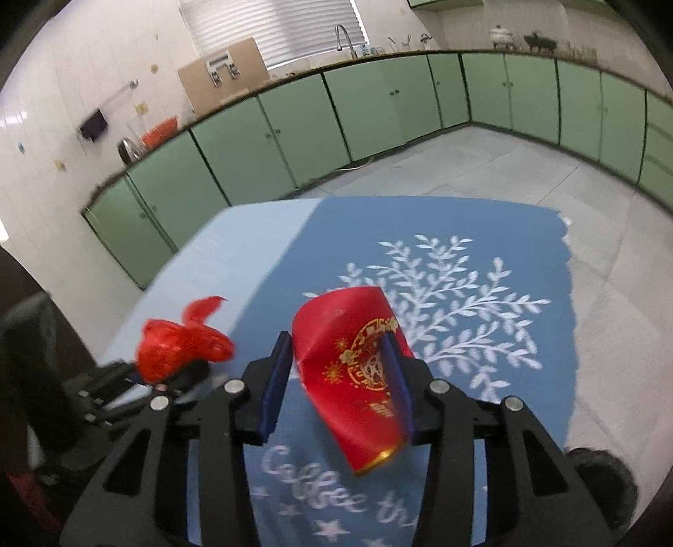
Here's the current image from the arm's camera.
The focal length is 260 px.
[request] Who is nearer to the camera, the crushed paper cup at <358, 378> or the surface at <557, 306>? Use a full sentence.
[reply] Comparing the crushed paper cup at <358, 378> with the surface at <557, 306>, the nearer to the camera is the crushed paper cup at <358, 378>.
